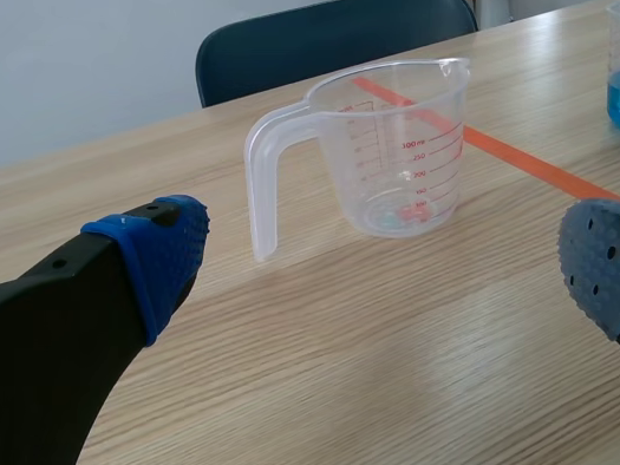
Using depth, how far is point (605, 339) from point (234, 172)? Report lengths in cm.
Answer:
31.9
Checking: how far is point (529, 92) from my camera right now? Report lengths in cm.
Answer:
44.8
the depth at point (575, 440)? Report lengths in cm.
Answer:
16.1
